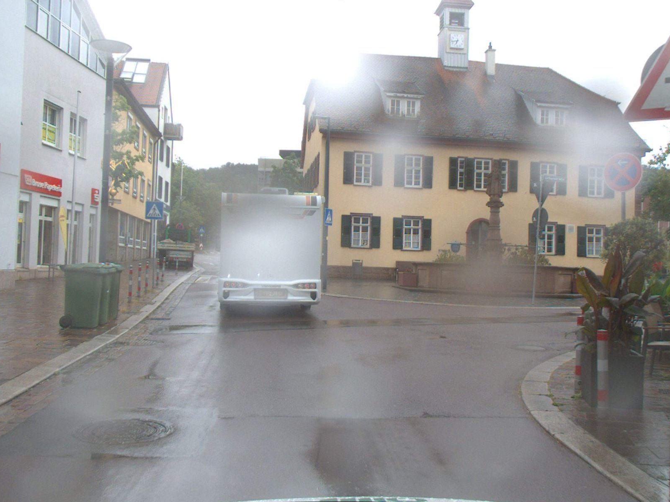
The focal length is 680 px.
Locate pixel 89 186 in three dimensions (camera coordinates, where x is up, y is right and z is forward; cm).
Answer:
(268, -1066, 2941)

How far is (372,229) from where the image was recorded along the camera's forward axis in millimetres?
34449

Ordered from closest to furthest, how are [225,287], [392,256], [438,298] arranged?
1. [225,287]
2. [438,298]
3. [392,256]

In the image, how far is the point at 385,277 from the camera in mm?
34296

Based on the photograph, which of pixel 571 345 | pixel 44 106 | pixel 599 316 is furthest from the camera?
pixel 44 106

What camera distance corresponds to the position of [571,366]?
7.56 meters

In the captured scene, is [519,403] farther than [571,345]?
No

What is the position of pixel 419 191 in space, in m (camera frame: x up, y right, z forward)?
(2.92, 4.37, 34.78)

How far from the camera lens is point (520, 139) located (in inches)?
1381

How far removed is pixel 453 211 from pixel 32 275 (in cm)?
2015

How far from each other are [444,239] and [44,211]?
19.0m

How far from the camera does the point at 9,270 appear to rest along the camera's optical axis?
19.1 m

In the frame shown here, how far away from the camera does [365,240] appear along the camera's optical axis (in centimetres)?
3445

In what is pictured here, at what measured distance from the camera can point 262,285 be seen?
14372 mm

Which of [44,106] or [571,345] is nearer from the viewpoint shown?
[571,345]

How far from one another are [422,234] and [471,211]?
2842 mm

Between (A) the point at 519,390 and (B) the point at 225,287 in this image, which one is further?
(B) the point at 225,287

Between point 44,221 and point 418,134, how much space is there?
18.1 m

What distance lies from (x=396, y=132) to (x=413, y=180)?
8.16 feet

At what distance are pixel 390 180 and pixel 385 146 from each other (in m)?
1.67

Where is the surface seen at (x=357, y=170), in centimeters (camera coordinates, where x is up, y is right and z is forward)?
(452, 135, 3949)

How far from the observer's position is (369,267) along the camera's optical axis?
34.2 m

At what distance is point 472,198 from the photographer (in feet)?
115
